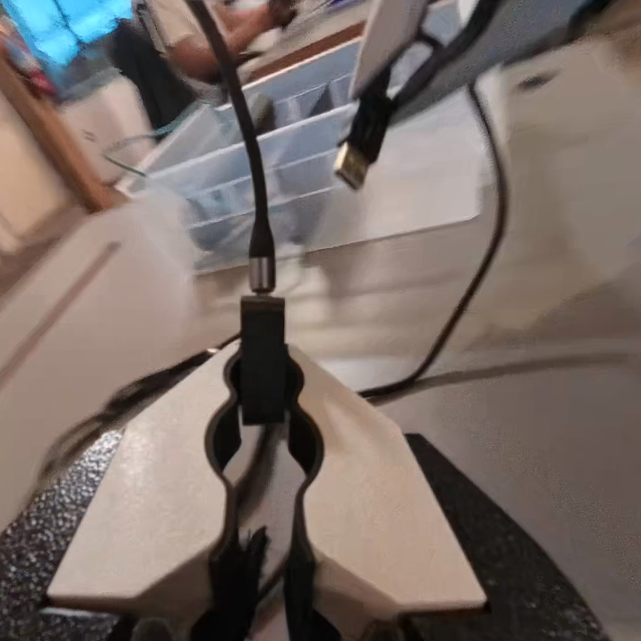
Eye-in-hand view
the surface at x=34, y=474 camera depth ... 28.3 cm
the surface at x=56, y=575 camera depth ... 5.6 cm
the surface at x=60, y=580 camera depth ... 5.5 cm
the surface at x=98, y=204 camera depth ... 348.7 cm
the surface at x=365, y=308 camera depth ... 31.3 cm
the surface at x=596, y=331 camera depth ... 23.9 cm
